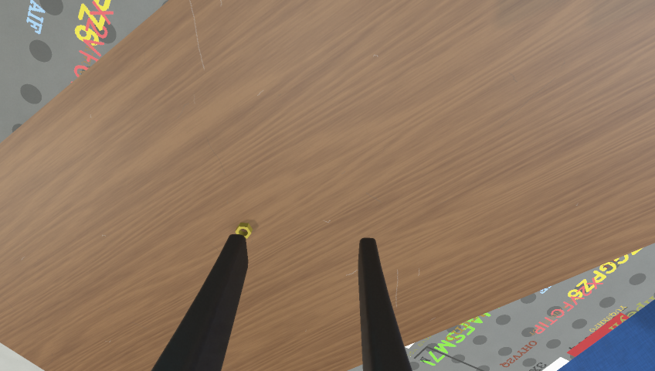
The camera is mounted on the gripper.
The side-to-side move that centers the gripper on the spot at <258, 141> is 4 cm to the left.
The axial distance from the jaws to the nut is 11 cm.
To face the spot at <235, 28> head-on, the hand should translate 4 cm to the left and 6 cm up.
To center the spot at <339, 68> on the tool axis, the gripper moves 1 cm to the right and 3 cm up.
